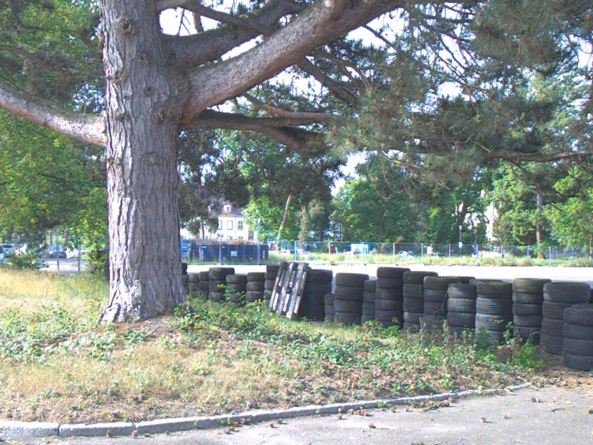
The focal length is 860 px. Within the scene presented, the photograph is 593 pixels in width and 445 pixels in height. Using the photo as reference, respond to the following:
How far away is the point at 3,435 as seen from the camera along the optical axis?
6.71 m

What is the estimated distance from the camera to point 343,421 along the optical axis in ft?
25.0

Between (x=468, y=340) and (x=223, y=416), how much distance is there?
548 centimetres

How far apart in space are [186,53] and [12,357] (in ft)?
15.9

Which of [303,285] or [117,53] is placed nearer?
[117,53]

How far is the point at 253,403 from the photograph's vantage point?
7778 millimetres

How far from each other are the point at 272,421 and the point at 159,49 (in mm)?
5398

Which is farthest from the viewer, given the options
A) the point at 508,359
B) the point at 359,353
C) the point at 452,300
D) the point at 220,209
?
the point at 220,209

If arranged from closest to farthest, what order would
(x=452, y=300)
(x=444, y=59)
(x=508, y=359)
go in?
(x=444, y=59) → (x=508, y=359) → (x=452, y=300)

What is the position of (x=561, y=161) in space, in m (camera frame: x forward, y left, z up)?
(12.61, -3.84, 0.83)

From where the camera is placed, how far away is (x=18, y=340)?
10944 mm

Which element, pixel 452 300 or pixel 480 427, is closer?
pixel 480 427

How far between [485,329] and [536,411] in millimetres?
3914

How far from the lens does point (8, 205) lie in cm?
2413

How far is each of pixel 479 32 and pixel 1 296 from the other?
17.2 metres

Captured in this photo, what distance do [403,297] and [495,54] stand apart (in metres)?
10.2

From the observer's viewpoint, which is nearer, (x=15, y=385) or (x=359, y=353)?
(x=15, y=385)

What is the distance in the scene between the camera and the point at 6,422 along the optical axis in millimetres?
6747

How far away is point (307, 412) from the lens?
7.73 meters

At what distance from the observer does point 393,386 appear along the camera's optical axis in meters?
8.62

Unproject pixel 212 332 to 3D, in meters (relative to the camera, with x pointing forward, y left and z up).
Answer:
(10.18, 1.00, -1.25)

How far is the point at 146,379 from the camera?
7809mm

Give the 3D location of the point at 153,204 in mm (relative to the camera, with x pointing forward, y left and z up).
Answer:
(10840, 1805, 213)
